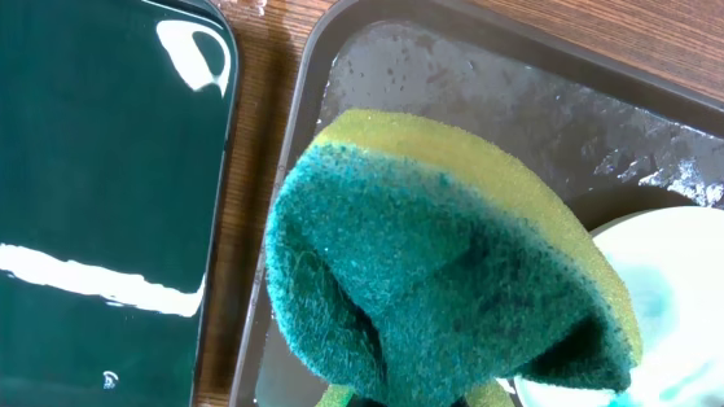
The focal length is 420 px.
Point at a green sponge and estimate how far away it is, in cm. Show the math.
Location: (446, 287)
Edge pixels: (287, 176), (589, 388)
Span in the image = √((589 - 287)² + (388 - 176)²) = 369 px
Actual span ≈ 6.5 cm
Distance from the camera = focal length × actual span / span in the image = 420 × 6.5 / 369 = 7.4 cm
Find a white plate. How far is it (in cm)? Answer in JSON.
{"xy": [697, 263], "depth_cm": 27.2}
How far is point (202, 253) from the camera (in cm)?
23.7
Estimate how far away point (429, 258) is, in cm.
6.9
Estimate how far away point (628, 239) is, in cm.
25.4
